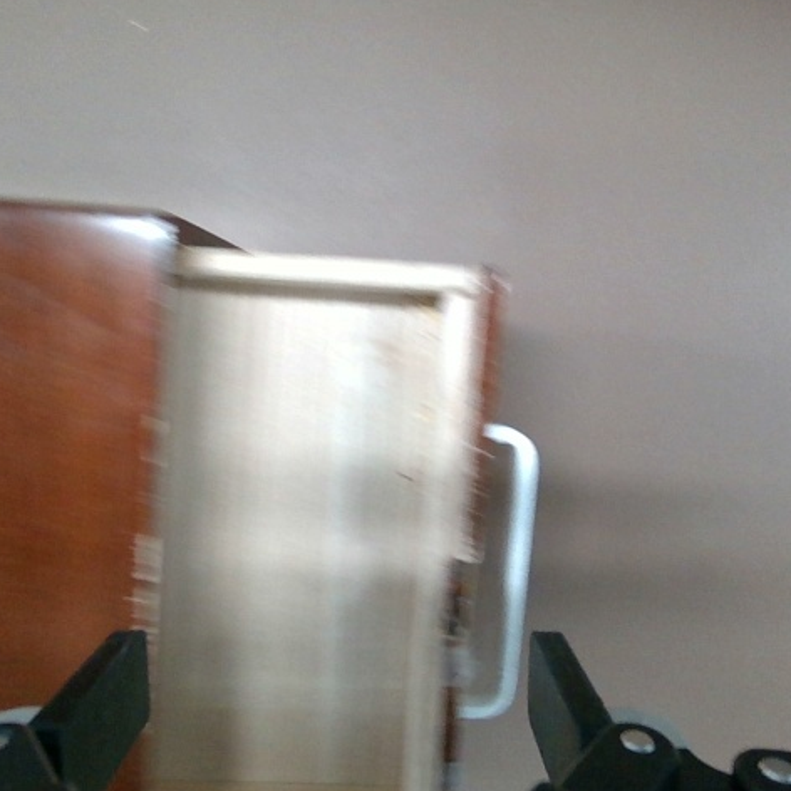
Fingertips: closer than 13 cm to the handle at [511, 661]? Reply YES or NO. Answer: NO
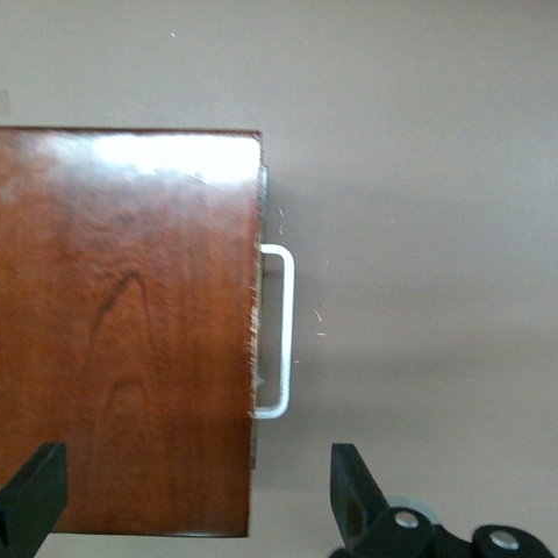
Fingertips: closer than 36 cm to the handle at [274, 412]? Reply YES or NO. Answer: YES
